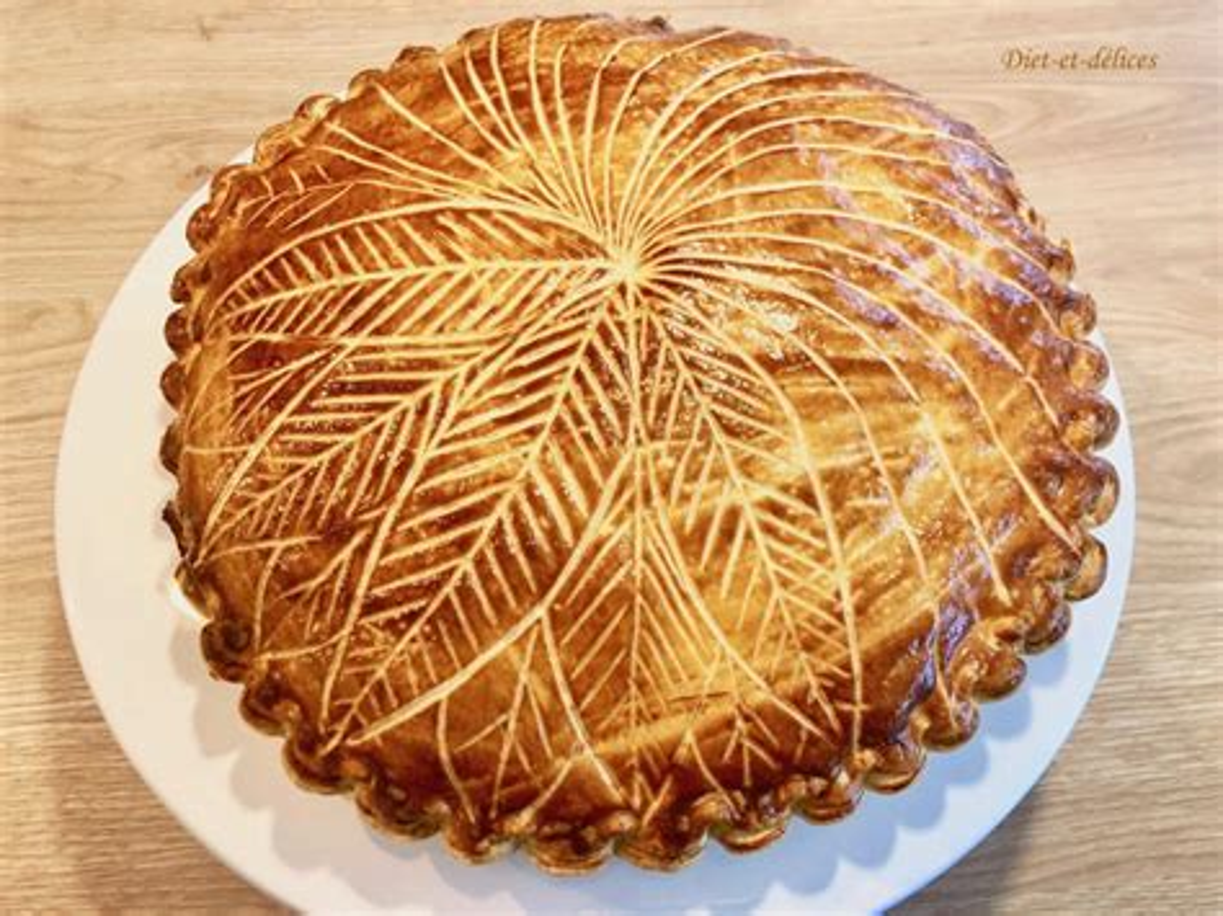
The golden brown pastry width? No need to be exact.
26cm.
